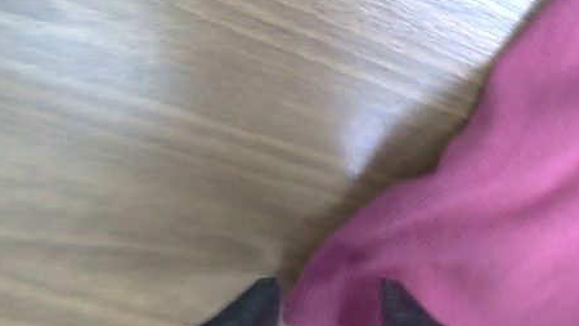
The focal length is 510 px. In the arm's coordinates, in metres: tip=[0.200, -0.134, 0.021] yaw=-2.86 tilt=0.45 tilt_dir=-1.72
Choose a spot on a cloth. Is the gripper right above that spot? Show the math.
Cloth: at (578, 235)
Spot straight below the gripper: (323, 272)
Error right in the picture ≈ 0.088 m
Error up in the picture ≈ 0.004 m
Picture right, in the arm's axes = (cos(yaw), sin(yaw)) = (cos(-2.86), sin(-2.86)) = (-0.961, -0.278)
Picture up, in the arm's axes = (-sin(yaw), cos(yaw)) = (0.278, -0.961)
Move = error right × picture right + error up × picture up = 0.088 × (-0.961, -0.278) + 0.004 × (0.278, -0.961) = (-0.083, -0.028) m
Goal = tip + move = (0.200, -0.134) + (-0.083, -0.028) = (0.117, -0.162) m
Distance to move = √((-0.083)² + (-0.028)²) = 0.088 m
Lined up (within 0.02 m)? 0.088 ≥ 0.02, so no
